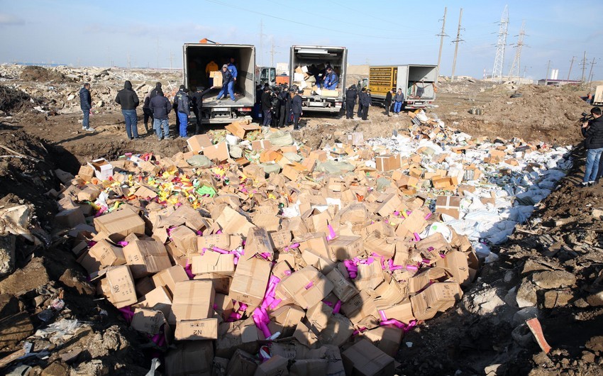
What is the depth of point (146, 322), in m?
3.504
